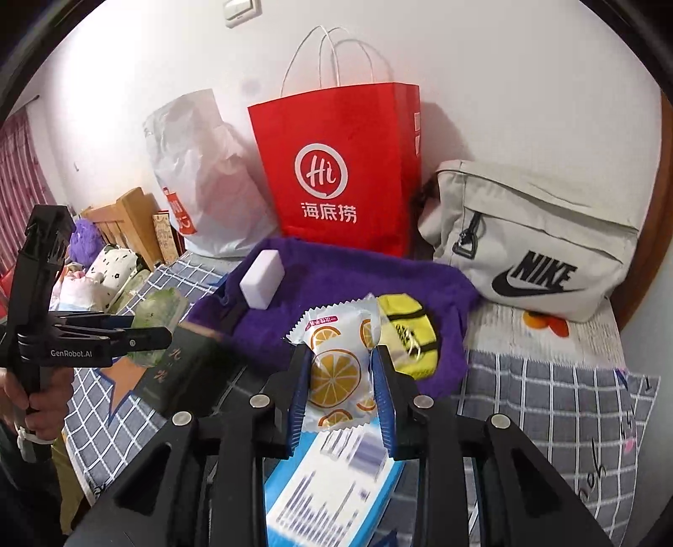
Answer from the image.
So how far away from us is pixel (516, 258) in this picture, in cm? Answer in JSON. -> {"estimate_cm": 27}
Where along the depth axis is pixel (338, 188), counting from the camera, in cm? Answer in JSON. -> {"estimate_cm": 34}
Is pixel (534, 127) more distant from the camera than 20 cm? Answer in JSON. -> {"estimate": true}
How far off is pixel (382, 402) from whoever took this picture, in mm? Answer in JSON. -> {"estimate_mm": 84}
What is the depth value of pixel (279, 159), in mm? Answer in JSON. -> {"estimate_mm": 350}
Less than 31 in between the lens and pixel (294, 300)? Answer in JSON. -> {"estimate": true}
